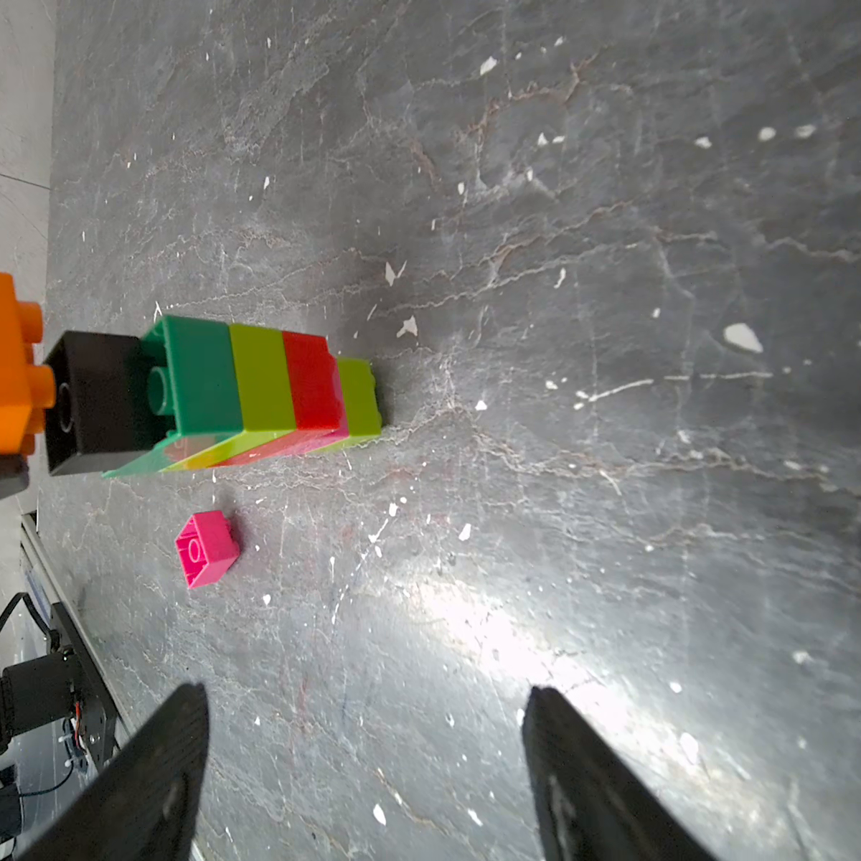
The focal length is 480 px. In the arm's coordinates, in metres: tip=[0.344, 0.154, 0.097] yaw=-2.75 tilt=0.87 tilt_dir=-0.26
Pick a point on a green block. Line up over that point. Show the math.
Green block: at (356, 378)
Where the gripper would land: (560, 602)
Offset right in the image ≈ -0.075 m
Offset up in the image ≈ 0.073 m
Image right, in the arm's axes = (cos(yaw), sin(yaw)) = (cos(-2.75), sin(-2.75)) = (-0.924, -0.382)
Image up, in the arm's axes = (-sin(yaw), cos(yaw)) = (0.382, -0.924)
Move = offset right × image right + offset up × image up = -0.075 × (-0.924, -0.382) + 0.073 × (0.382, -0.924) = (0.097, -0.039) m
New position = tip + move = (0.344, 0.154) + (0.097, -0.039) = (0.441, 0.115) m
Distance to move = √(0.097² + (-0.039)²) = 0.105 m
Already lined up (within 0.02 m)? 0.105 ≥ 0.02, so no
